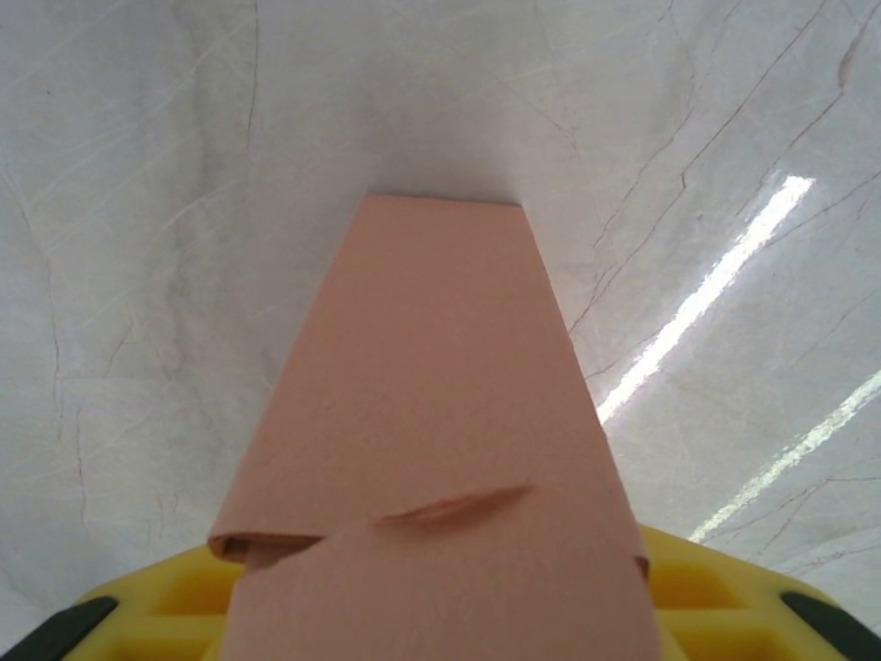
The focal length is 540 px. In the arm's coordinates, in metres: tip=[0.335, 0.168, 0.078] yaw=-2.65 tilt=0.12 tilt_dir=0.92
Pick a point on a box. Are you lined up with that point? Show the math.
Box: at (428, 400)
Going straight down, the gripper lands at: (468, 334)
Error right in the picture: about 0.000 m
Error up in the picture: about 0.033 m, ignoring height (the point only appears below the landing spot because of the viewpoint)
Picture right, in the arm's axes = (cos(yaw), sin(yaw)) = (cos(-2.65), sin(-2.65)) = (-0.882, -0.472)
Picture up, in the arm's axes = (-sin(yaw), cos(yaw)) = (0.472, -0.882)
Move = error right * picture right + error up * picture up = 0.000 * (-0.882, -0.472) + 0.033 * (0.472, -0.882) = (0.016, -0.029) m
New position = tip + move = (0.335, 0.168) + (0.016, -0.029) = (0.351, 0.139) m
Length of the move = sqrt(0.016^2 + (-0.029)^2) = 0.033 m
Lined up (within 0.02 m)? 0.033 >= 0.02, so no
